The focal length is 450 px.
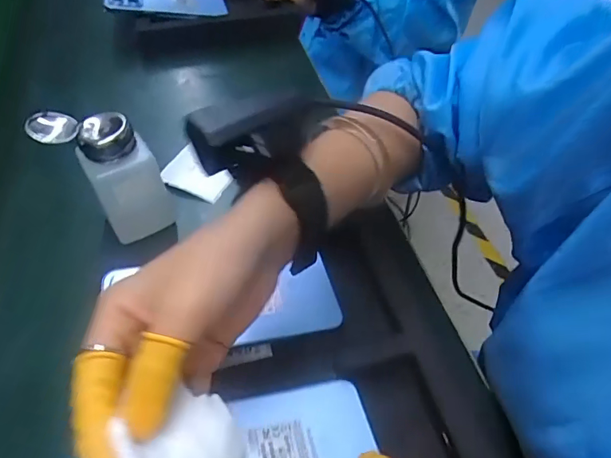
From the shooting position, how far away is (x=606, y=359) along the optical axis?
0.20m

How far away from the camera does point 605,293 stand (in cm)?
20.9

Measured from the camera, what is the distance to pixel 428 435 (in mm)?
277

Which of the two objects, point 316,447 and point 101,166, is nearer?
point 316,447

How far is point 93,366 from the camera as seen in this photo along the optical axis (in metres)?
0.18

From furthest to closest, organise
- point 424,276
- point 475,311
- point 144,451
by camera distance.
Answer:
1. point 475,311
2. point 424,276
3. point 144,451

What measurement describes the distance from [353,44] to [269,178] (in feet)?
1.84

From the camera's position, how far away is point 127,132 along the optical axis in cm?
34.6

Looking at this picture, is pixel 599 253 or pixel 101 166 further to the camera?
pixel 101 166

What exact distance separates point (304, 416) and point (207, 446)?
92 millimetres

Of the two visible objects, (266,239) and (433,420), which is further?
(433,420)

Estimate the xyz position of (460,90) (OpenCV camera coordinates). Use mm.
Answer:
(97, -87, 284)

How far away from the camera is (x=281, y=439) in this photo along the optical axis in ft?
0.88

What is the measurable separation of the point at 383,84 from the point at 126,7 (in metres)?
0.46

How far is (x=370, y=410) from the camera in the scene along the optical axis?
291 millimetres

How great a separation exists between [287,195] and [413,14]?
571 mm

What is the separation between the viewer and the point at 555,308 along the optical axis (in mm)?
235

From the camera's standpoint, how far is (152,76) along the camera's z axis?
632 millimetres

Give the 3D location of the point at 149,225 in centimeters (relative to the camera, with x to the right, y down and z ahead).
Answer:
(-13.6, -0.3, 39.4)

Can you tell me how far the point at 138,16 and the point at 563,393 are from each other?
2.140 feet

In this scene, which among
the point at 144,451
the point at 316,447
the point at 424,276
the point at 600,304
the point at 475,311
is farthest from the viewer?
the point at 475,311

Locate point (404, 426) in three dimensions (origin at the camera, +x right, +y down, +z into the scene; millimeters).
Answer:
(62, 124, 283)

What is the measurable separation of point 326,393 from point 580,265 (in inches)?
6.47
